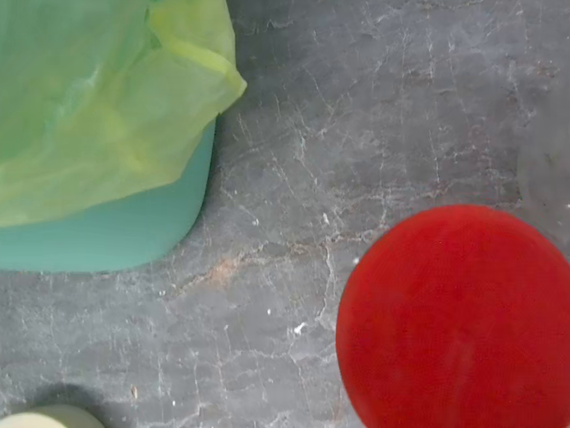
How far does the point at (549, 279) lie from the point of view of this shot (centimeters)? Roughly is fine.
The camera is 10 centimeters from the point at (549, 279).
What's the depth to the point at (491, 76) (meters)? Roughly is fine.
Around 0.24 meters.
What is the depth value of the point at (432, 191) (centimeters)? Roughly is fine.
24 centimeters or so.
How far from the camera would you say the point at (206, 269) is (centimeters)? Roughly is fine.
Approximately 27 centimeters.
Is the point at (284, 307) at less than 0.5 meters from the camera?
Yes
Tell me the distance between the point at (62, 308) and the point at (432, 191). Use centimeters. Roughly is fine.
I get 23 centimeters.
